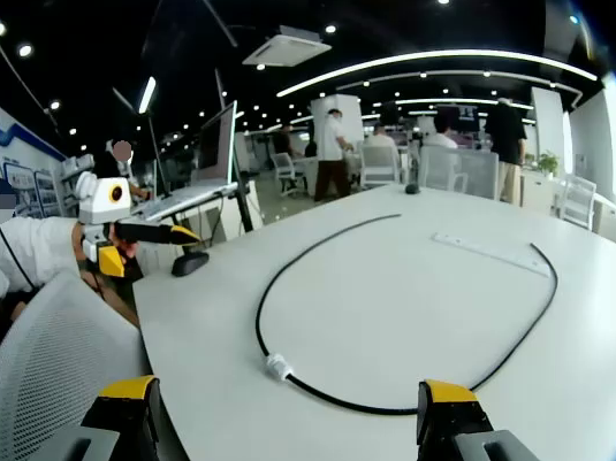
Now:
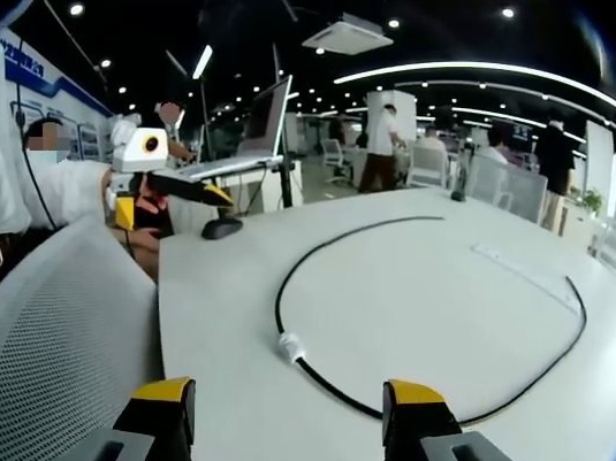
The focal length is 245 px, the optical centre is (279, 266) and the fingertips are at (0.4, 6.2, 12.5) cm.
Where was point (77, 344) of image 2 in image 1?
[81, 400]
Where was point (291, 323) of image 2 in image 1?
[274, 344]
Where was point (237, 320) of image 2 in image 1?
[223, 349]
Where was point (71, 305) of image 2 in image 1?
[66, 363]
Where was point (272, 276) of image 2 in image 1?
[247, 302]
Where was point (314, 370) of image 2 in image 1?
[305, 383]
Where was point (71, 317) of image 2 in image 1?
[69, 376]
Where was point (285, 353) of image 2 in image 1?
[273, 372]
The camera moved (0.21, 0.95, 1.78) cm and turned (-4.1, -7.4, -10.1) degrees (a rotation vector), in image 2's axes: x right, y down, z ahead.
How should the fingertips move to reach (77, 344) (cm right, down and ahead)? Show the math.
In image 1: (81, 400)
Lens distortion: too large to triangulate
Depth by eye ≈ 16.5 cm
Right of the camera ≈ -19.2 cm
Down from the camera ≈ 7.5 cm
Offset = (right, down, depth) - fingertips = (-19.2, 7.5, 16.5) - (0.4, 6.2, 12.5) = (-19.6, 1.3, 4.0) cm
Between the fingers? no
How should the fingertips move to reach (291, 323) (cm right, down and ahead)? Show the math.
In image 1: (274, 344)
Lens distortion: small
Without the rotation = (274, 344) rotated by (4.1, 7.4, 10.1) degrees = (293, 326)
Disparity in y = 326 - 323 = 3 px, too small to triangulate
Depth by eye ≈ 27.5 cm
Right of the camera ≈ 1.4 cm
Down from the camera ≈ 6.6 cm
Offset = (right, down, depth) - fingertips = (1.4, 6.6, 27.5) - (0.4, 6.2, 12.5) = (1.0, 0.4, 15.0) cm
Between the fingers? no
